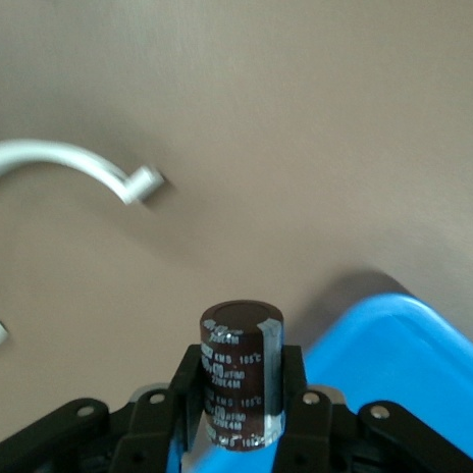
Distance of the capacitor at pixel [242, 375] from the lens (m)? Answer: 0.130 m.
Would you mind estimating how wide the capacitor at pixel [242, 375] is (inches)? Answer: 1.0 in.
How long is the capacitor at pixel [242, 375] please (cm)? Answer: 5.1 cm.
